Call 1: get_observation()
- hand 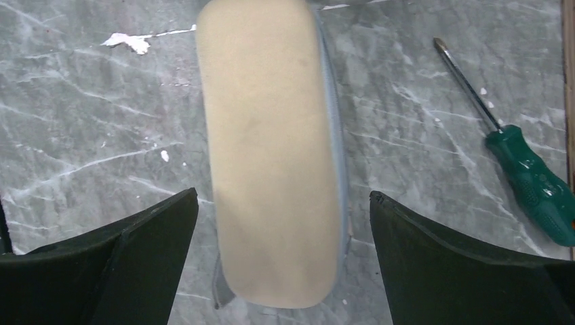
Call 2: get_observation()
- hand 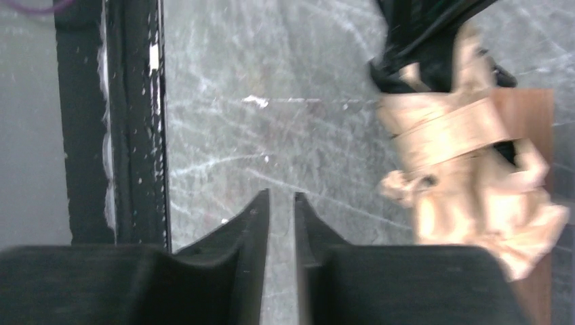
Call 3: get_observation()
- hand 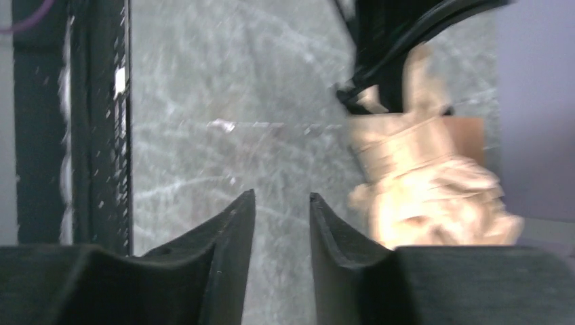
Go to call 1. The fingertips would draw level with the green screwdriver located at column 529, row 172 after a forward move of 1.2 inches.
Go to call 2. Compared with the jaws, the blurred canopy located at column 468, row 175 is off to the right.
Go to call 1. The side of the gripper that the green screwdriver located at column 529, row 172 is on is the right.
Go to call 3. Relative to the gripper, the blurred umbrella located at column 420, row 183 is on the right.
